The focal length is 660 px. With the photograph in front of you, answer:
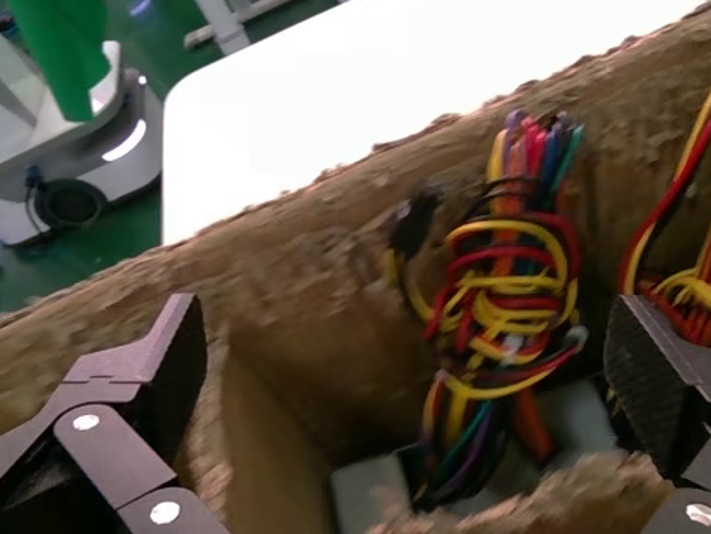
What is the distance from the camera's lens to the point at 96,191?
1.801 meters

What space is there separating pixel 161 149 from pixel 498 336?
1.750 m

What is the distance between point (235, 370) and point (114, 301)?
45 mm

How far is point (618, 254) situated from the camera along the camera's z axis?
227 millimetres

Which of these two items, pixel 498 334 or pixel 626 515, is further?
pixel 498 334

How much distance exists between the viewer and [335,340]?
0.768 feet

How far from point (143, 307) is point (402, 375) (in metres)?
0.098

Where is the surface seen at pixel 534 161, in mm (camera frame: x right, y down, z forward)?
(52, -31, 192)

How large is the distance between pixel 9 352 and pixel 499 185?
16.9 cm

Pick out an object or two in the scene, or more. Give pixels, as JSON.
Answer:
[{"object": "grey power supply", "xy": [384, 488]}]

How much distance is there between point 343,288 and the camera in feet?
0.722

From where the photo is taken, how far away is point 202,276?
0.689 feet

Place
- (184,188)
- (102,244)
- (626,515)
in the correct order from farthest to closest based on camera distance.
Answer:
1. (102,244)
2. (184,188)
3. (626,515)

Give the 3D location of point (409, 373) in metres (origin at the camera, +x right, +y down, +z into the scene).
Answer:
(0.021, 0.041, 0.250)

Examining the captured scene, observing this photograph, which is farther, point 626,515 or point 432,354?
point 432,354

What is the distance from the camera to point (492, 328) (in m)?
0.206

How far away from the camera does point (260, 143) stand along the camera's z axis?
28.85 inches

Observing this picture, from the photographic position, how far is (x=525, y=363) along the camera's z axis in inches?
8.23
